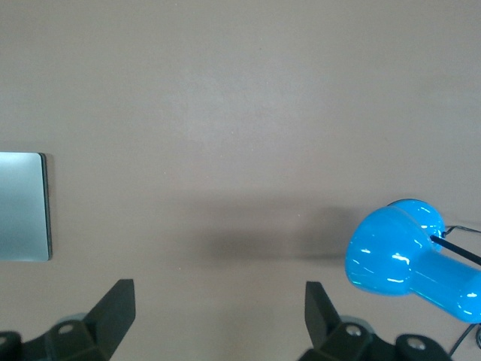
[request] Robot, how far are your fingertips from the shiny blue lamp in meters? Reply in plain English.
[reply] Estimated at 0.254 meters.
